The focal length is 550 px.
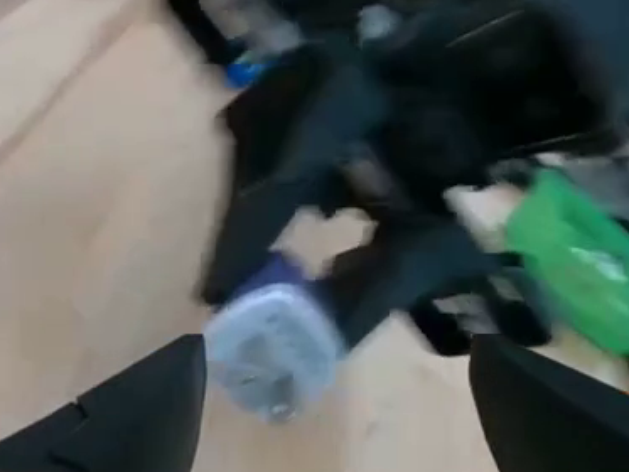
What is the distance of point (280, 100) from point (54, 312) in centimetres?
11.6

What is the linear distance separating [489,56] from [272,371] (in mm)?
116

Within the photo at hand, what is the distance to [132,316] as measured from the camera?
0.219 metres

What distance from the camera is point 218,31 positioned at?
191mm

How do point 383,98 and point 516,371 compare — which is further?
point 383,98

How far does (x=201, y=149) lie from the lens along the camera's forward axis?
311 millimetres

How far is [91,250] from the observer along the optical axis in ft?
0.741

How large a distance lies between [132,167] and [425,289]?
16.6 cm

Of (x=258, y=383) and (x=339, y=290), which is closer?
(x=258, y=383)

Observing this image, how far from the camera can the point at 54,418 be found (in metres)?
0.067

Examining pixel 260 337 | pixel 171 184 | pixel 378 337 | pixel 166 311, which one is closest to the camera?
pixel 260 337

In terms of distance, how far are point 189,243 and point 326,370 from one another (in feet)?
0.490

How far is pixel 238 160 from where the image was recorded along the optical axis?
175mm

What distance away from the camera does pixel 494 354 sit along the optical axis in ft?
0.318

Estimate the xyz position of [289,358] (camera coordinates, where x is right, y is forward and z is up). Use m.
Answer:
(-0.006, 0.127, -0.029)

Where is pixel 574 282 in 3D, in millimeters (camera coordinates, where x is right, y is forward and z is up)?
(199, 430, -36)

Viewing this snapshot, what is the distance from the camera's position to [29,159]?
23.4cm

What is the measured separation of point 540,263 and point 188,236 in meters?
0.291

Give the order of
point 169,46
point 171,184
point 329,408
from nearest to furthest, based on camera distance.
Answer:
point 329,408
point 171,184
point 169,46

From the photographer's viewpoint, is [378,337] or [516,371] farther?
[378,337]

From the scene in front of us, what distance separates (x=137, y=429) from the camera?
69 mm

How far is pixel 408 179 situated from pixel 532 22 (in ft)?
0.196

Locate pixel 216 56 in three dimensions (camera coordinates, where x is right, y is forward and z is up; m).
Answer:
(-0.035, 0.196, 0.064)
